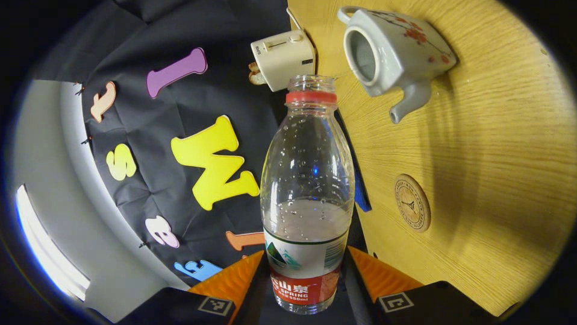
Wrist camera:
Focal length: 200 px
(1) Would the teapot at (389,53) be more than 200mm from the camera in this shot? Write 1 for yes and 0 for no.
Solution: 0
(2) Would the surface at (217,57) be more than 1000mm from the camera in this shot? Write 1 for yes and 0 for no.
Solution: 0
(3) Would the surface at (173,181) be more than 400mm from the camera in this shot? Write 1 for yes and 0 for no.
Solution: 1
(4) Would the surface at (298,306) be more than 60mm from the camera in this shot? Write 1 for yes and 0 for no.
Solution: 1
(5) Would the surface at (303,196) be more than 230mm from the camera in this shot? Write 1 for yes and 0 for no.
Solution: 0
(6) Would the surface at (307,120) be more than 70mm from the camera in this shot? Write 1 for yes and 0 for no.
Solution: 1
